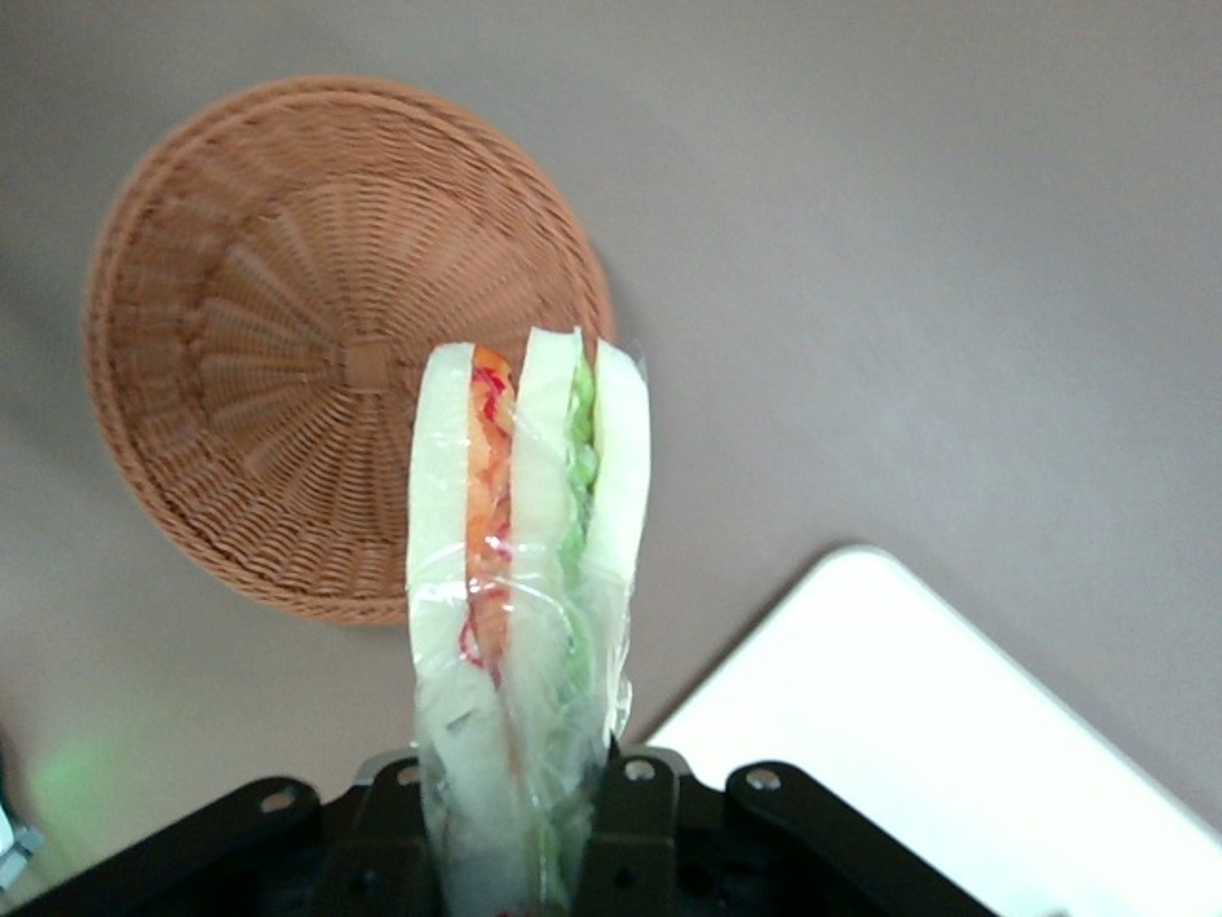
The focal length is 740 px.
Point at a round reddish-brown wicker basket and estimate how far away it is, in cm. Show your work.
Pixel: (329, 228)
Edge pixels: (169, 534), (472, 115)
Apparent size = √((472 − 169)² + (534 − 115)²) = 517 px
Physical size ≈ 28.4 cm
Depth = focal length × physical size ÷ apparent size = 740 × 28.4 ÷ 517 = 40.6 cm
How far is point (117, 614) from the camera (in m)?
0.494
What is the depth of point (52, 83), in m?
0.431
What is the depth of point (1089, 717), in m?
0.469
